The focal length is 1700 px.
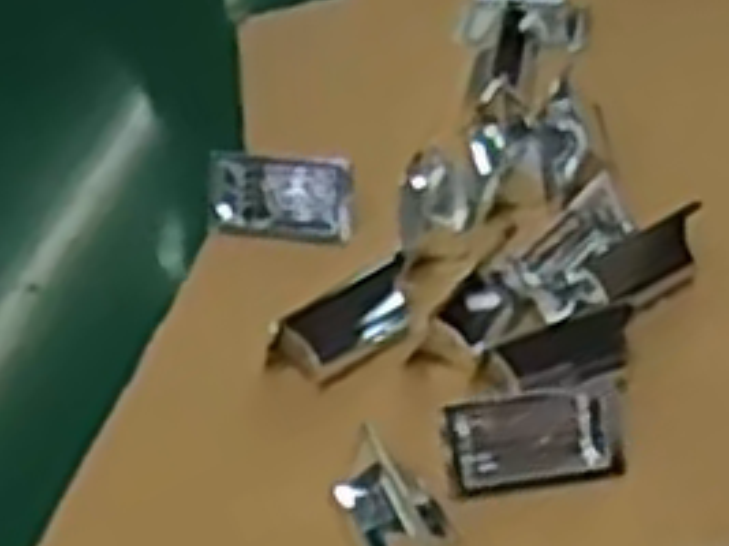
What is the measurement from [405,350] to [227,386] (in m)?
0.072

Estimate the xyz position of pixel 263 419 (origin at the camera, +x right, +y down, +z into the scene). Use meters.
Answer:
(-0.039, 0.056, 0.660)

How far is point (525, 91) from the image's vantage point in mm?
815

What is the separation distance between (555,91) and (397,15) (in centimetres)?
11.4

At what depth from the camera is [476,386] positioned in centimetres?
66.1

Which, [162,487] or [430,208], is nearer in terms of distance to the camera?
[162,487]

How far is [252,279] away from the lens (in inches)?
29.04

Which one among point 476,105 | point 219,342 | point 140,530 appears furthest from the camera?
point 476,105

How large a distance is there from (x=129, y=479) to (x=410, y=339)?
0.126 meters

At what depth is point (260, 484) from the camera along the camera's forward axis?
63.5 centimetres

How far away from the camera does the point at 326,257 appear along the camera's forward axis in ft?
2.436

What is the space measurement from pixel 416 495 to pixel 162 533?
9.3 centimetres

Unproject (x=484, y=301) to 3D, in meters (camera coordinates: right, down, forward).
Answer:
(0.050, 0.012, 0.698)

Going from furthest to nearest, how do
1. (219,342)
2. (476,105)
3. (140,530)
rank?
1. (476,105)
2. (219,342)
3. (140,530)

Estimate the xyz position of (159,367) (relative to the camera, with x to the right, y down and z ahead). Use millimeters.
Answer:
(-83, 38, 697)

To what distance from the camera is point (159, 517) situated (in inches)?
24.77

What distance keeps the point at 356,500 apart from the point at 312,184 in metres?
0.190

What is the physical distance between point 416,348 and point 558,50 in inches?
8.67

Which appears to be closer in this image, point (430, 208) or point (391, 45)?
point (430, 208)

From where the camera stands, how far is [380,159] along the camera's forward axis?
784mm

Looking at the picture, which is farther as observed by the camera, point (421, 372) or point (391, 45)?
point (391, 45)

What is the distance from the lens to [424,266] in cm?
72.5

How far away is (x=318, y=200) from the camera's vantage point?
766 mm
